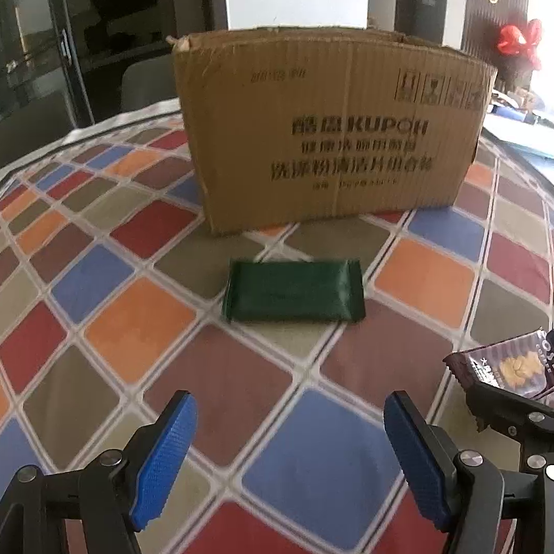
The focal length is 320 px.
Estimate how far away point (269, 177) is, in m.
0.211
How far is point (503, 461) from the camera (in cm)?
13.8
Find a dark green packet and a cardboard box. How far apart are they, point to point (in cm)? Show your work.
Dark green packet: pixel (263, 291), depth ≈ 20.1 cm
Cardboard box: pixel (304, 123), depth ≈ 18.0 cm
Offset across the image ≈ 11.2 cm
Depth offset = 20.1 - 18.0 = 2.1 cm
Total distance = sqrt(offset across the image^2 + depth offset^2) = sqrt(11.2^2 + 2.1^2) = 11.4 cm
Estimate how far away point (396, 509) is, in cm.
13.1
